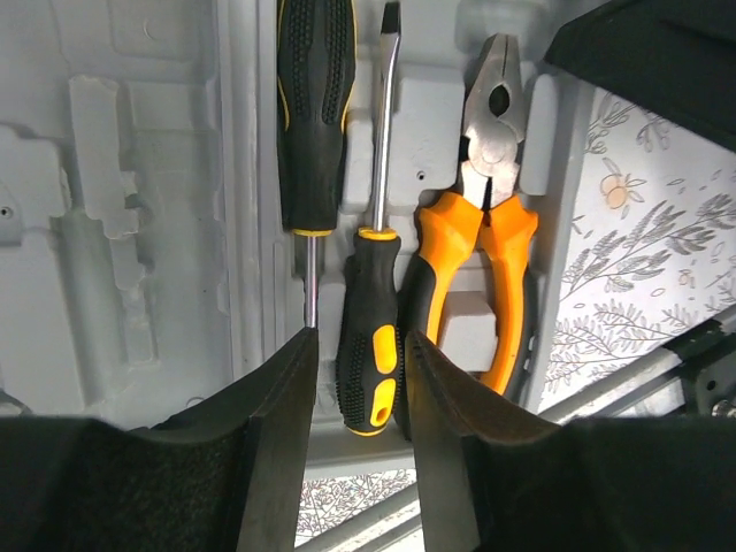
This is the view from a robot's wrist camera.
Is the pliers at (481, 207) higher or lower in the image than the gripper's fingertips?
The pliers at (481, 207) is higher in the image.
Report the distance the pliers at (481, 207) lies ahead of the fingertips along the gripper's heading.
Roughly 5 centimetres ahead of the tips.
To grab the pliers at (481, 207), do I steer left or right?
Hmm, right.
